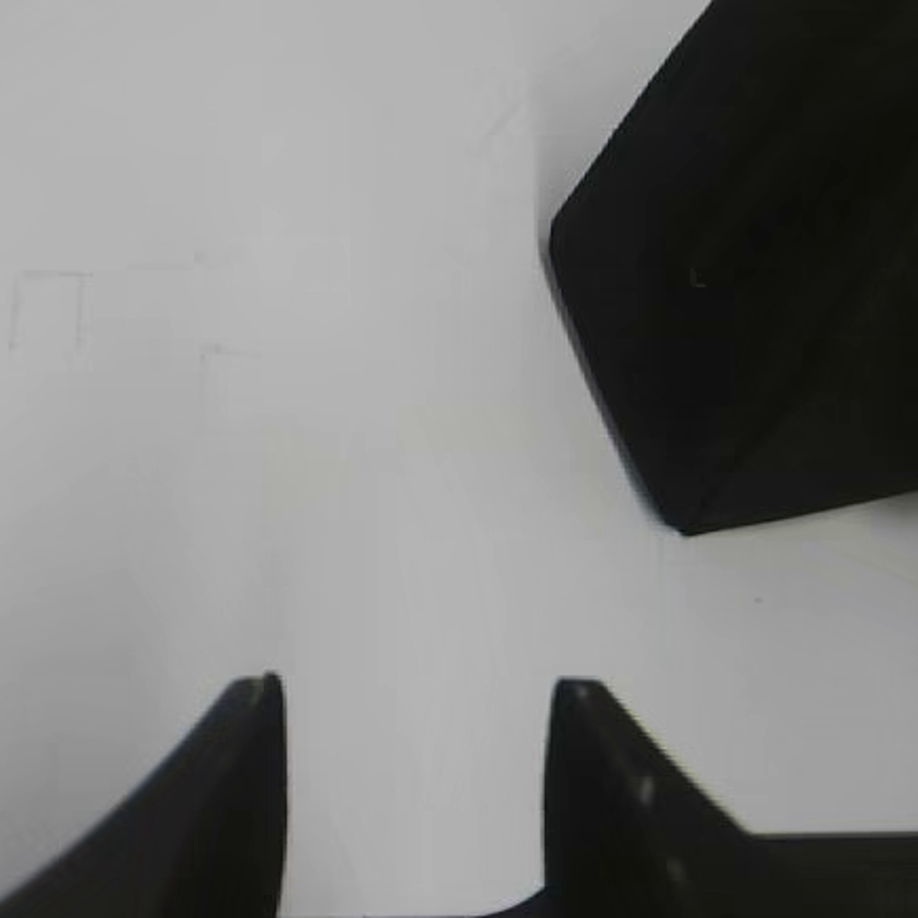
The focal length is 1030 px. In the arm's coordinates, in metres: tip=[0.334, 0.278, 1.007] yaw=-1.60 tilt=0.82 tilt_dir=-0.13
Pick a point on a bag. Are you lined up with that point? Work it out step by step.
Bag: at (775, 275)
Spot straight below the gripper: (320, 910)
Offset right in the image ≈ 0.131 m
Offset up in the image ≈ 0.182 m
Image right, in the arm's axes = (cos(yaw), sin(yaw)) = (cos(-1.60), sin(-1.60)) = (-0.029, -1.000)
Image up, in the arm's axes = (-sin(yaw), cos(yaw)) = (1.000, -0.029)
Move = offset right × image right + offset up × image up = 0.131 × (-0.029, -1.000) + 0.182 × (1.000, -0.029) = (0.178, -0.136) m
Target = tip + move = (0.334, 0.278) + (0.178, -0.136) = (0.512, 0.142) m
Length of the move = √(0.178² + (-0.136)²) = 0.224 m
Lined up (within 0.02 m)? 0.224 ≥ 0.02, so no
